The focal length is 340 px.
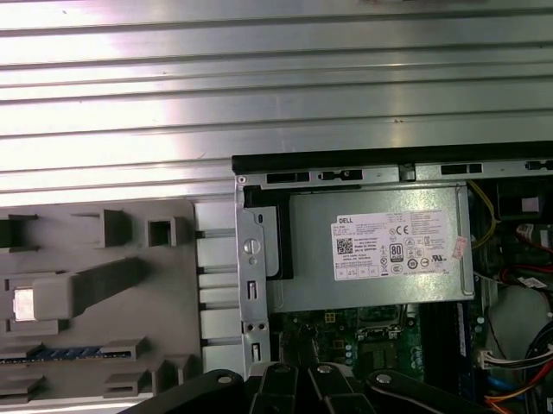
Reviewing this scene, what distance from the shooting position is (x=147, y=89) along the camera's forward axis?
1.270 feet

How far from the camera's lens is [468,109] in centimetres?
39.2

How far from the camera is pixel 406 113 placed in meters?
0.391

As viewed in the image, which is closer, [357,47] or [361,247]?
[361,247]

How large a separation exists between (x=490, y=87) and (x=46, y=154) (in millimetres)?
515

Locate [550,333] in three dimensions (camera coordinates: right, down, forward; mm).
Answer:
(263, 116, 324)

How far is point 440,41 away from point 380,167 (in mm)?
275

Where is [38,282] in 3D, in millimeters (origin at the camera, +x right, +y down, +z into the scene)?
(-164, 49, 234)

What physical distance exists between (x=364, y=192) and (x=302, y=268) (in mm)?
64

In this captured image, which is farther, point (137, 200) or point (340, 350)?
point (137, 200)

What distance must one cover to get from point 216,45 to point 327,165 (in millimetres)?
257

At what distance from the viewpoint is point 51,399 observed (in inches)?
14.50

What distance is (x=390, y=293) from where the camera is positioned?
225mm

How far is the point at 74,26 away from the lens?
1.271ft

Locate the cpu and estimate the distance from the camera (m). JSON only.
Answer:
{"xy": [26, 304], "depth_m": 0.356}

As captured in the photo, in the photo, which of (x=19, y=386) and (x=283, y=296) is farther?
(x=19, y=386)

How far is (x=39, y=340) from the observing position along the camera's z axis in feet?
1.205

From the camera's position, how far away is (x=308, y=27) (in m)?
0.391
